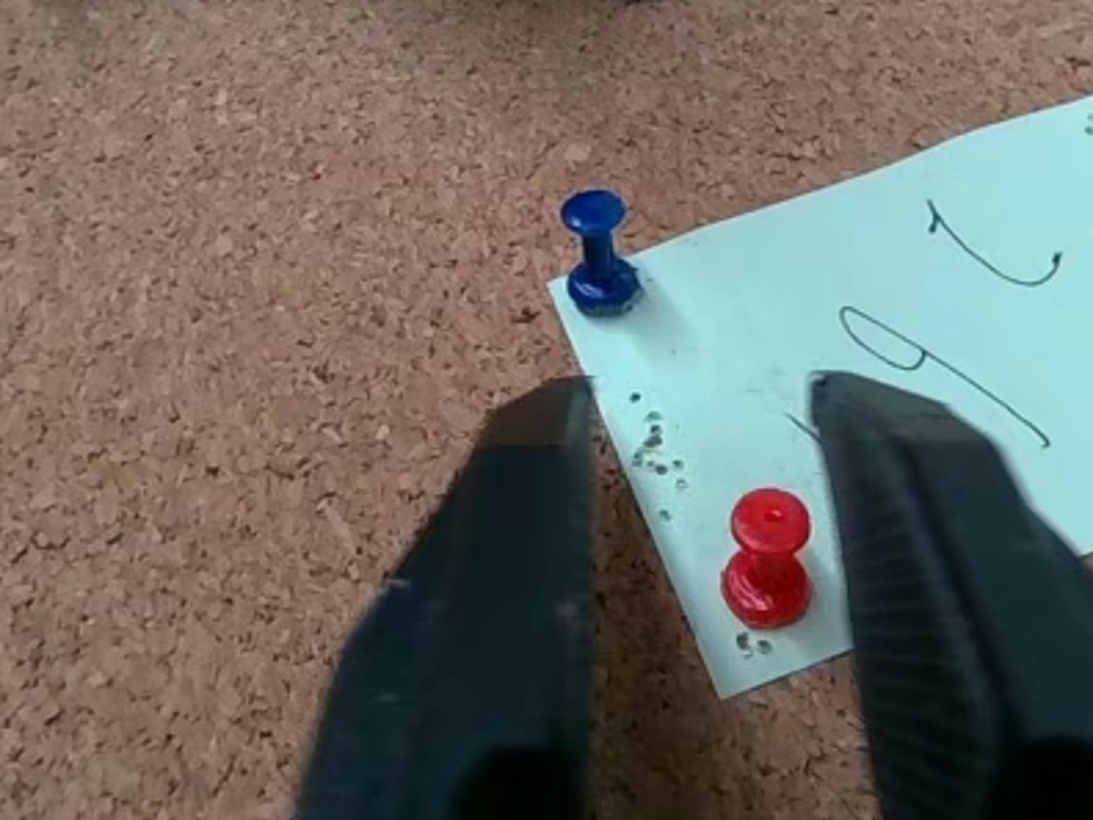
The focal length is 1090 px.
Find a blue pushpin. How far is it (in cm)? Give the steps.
Location: (597, 255)
Edges: (595, 188), (605, 315)
Size in the image = √((605 - 595)² + (315 - 188)²) = 127 px
True size ≈ 1.4 cm
Depth = focal length × true size / size in the image = 1090 × 1.4 / 127 = 12.0 cm
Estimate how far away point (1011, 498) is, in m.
0.075
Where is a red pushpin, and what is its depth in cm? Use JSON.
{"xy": [768, 556], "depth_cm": 9.2}
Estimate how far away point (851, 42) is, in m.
0.145
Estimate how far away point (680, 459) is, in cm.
11.2
